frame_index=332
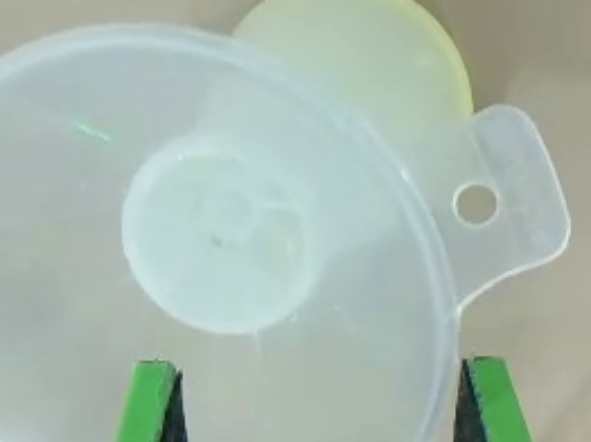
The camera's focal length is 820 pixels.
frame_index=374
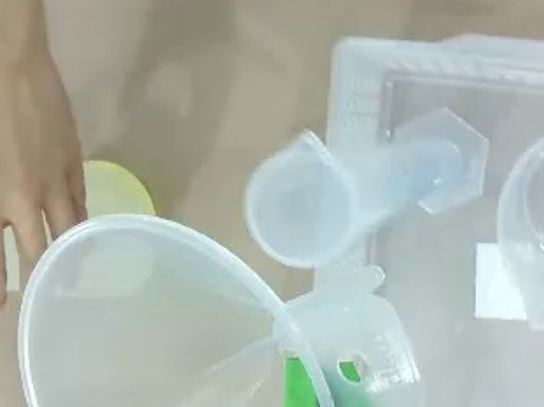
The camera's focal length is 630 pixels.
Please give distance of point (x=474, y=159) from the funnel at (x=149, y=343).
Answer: ~272 millimetres
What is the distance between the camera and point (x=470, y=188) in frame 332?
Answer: ~329 millimetres
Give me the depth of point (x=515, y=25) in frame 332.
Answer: ~305 millimetres
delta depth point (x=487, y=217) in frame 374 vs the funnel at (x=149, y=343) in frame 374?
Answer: ~206 millimetres
